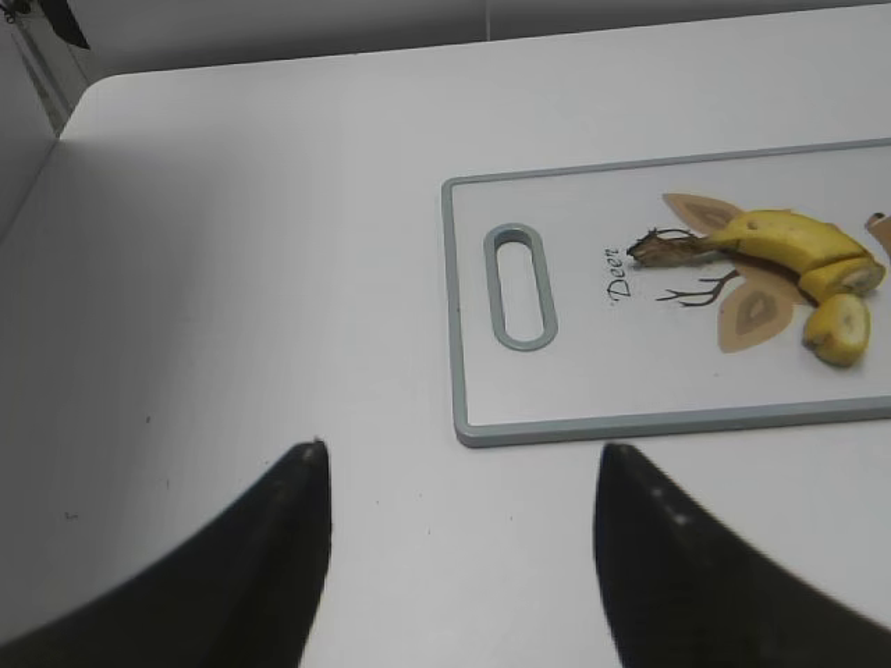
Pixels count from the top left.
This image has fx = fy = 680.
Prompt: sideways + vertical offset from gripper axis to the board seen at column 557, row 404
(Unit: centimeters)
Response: Shift 5.8 centimeters right and 11.3 centimeters down.

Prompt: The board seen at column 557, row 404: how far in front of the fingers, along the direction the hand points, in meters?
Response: About 0.247 meters, forward only.

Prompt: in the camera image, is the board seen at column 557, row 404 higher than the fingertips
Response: Yes.

